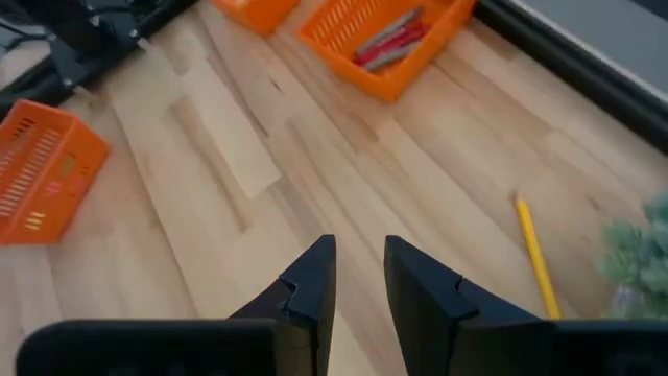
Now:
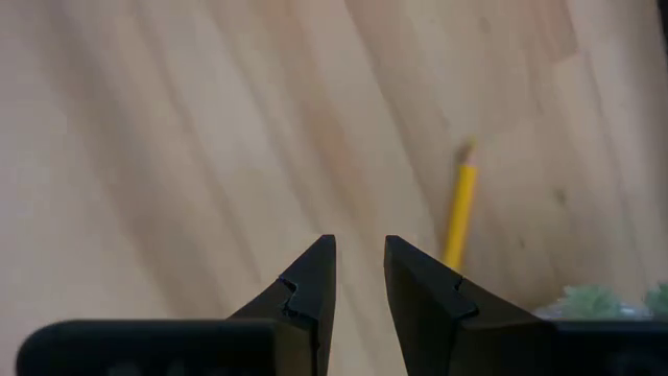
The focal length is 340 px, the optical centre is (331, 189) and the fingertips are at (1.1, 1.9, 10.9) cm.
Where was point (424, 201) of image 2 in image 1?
[501, 229]
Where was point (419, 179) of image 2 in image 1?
[490, 216]
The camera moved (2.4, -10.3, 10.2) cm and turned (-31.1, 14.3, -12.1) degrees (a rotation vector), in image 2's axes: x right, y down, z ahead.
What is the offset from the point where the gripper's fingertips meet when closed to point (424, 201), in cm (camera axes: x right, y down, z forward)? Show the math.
In image 1: (501, 229)
Lens distortion: small
Corrected for the turn = (501, 229) rotated by (31.1, -14.3, 12.1) degrees = (419, 67)
Parallax in y = 67 − 201 = -134 px
Pixels from centre = 67 − 189 = -122 px
Depth = (focal length × move down − pixels from centre × move ahead) / parallax = (340 × (-10.3) − (-122) × 10.2) / (-134) = (-3502 − (-1244.4)) / (-134) = -2257.6 / (-134) = 16.8 cm
Right of the camera = (x − centre x) × depth / focal length = (424 − 331) × 16.8 / 340 = 4.6 cm
Down from the camera = (y − centre y) × depth / focal length = (201 − 189) × 16.8 / 340 = 0.6 cm
From the fingertips = (right, down, depth) − fingertips = (4.6, 0.6, 16.8) − (1.1, 1.9, 10.9) = (3.5, -1.3, 5.9) cm
Between the fingers? no
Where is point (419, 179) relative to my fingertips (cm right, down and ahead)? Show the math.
In image 1: (490, 216)
Lens distortion: small
Corrected for the turn = (490, 216) rotated by (31.1, -14.3, 12.1) degrees = (414, 52)
Parallax in y = 52 − 179 = -127 px
Pixels from centre = 52 − 189 = -137 px
Depth = (focal length × move down − pixels from centre × move ahead) / parallax = (340 × (-10.3) − (-137) × 10.2) / (-127) = (-3502 − (-1397.4)) / (-127) = -2104.6 / (-127) = 16.6 cm
Right of the camera = (x − centre x) × depth / focal length = (419 − 331) × 16.6 / 340 = 4.3 cm
Down from the camera = (y − centre y) × depth / focal length = (179 − 189) × 16.6 / 340 = -0.5 cm
From the fingertips = (right, down, depth) − fingertips = (4.3, -0.5, 16.6) − (1.1, 1.9, 10.9) = (3.2, -2.4, 5.7) cm
Between the fingers? no
